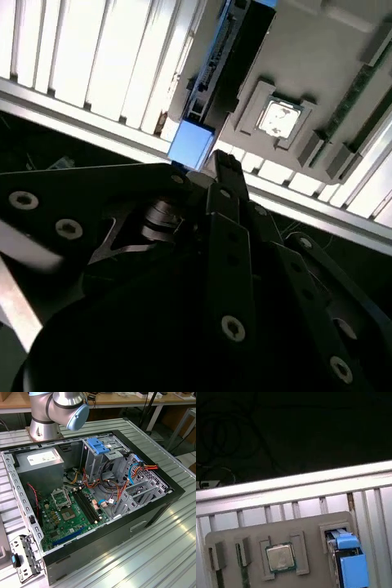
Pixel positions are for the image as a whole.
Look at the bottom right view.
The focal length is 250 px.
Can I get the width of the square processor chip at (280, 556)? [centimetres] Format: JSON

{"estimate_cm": 3.3}

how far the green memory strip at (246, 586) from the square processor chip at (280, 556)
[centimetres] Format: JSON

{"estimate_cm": 6.0}

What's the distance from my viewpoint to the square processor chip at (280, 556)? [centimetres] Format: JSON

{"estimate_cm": 33.3}

